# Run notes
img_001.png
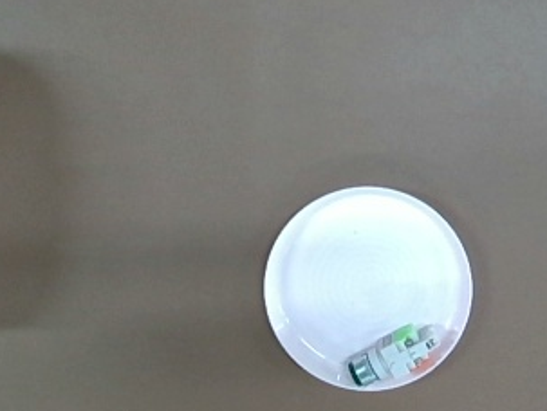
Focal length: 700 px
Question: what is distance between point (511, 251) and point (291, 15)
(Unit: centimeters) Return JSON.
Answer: {"answer_cm": 28.7}

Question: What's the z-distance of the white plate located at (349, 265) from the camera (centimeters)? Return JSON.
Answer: {"answer_cm": 62.9}

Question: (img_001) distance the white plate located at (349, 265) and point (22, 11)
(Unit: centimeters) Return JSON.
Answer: {"answer_cm": 36.9}

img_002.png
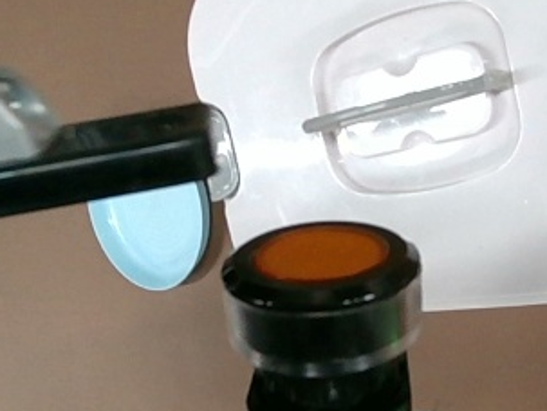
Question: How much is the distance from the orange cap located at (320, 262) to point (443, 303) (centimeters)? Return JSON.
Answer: {"answer_cm": 28.1}

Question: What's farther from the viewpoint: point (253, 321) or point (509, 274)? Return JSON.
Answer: {"answer": "point (509, 274)"}

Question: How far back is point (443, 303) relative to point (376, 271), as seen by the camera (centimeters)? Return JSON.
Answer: {"answer_cm": 27.0}

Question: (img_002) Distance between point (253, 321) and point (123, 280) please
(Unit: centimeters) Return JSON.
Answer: {"answer_cm": 72.4}

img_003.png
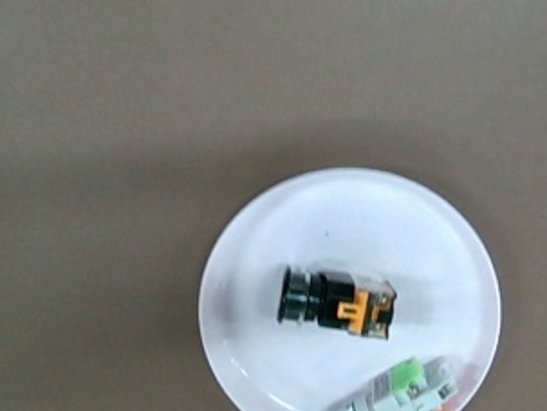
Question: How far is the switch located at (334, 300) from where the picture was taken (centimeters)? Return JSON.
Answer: {"answer_cm": 40.1}

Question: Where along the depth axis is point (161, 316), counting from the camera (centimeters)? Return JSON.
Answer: {"answer_cm": 46.0}

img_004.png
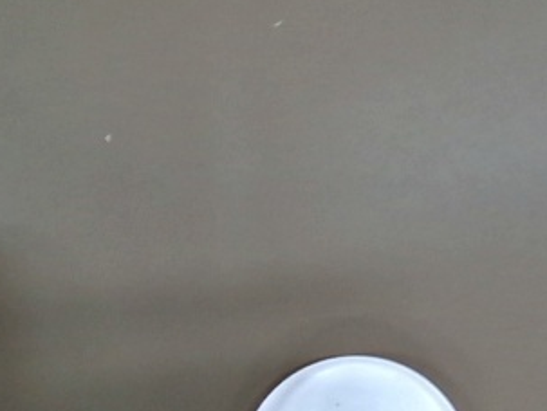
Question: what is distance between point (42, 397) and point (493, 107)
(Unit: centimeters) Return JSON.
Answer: {"answer_cm": 43.8}

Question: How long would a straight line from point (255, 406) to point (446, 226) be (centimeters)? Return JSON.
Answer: {"answer_cm": 21.5}

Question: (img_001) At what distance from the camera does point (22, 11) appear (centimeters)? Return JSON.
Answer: {"answer_cm": 65.9}

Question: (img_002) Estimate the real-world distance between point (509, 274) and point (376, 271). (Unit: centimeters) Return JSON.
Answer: {"answer_cm": 26.5}

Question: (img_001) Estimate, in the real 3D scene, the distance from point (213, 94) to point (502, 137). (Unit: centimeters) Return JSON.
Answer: {"answer_cm": 25.9}

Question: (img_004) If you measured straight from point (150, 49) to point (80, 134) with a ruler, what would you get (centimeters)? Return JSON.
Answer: {"answer_cm": 9.0}

